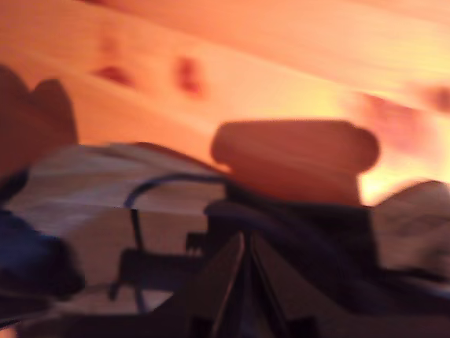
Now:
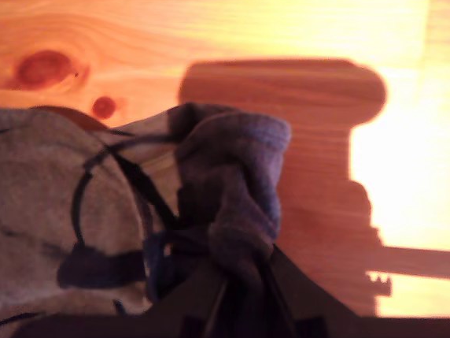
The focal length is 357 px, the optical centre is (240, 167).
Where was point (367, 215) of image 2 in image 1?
out of view
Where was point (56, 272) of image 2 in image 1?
out of view
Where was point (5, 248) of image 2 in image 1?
out of view
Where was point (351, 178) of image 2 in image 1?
out of view
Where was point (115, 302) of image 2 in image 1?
out of view
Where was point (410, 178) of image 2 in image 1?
out of view
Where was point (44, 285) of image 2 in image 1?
out of view
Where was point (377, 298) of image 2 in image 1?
out of view
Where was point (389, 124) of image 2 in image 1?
out of view
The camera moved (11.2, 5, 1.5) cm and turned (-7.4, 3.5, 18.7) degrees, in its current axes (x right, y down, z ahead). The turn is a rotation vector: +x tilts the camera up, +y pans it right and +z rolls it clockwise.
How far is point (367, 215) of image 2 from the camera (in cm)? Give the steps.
Match in image 1: out of view, so can't triangulate
Estimated depth ≈ 16.2 cm
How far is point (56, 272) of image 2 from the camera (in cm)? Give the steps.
Match in image 1: out of view, so can't triangulate
Estimated depth ≈ 19.6 cm
